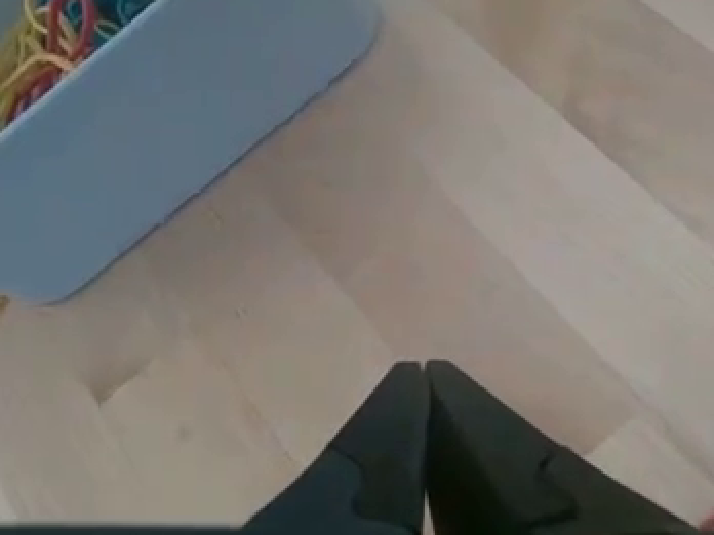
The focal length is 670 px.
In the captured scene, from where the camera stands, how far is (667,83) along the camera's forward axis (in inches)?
8.53

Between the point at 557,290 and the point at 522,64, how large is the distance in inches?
3.23

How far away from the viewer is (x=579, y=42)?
230mm

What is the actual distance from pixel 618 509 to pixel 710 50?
0.20 meters

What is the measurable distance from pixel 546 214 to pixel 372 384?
0.08 meters

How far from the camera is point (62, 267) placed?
0.23 m

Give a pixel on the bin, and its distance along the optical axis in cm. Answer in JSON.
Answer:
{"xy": [115, 113], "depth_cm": 19.4}

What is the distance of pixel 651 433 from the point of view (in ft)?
0.61

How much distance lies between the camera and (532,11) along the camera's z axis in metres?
0.24

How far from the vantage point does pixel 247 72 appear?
216mm

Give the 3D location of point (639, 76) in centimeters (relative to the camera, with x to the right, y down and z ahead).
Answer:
(9.2, -6.2, 22.0)

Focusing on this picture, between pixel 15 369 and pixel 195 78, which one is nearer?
pixel 195 78

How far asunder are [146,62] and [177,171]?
0.05 meters

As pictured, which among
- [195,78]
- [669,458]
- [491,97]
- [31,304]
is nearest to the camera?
[669,458]

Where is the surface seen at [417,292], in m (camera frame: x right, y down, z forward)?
(0.020, 0.008, 0.218)

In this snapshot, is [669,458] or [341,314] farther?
[341,314]

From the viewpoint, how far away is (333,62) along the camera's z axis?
0.24 metres

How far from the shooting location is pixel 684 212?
0.20 meters
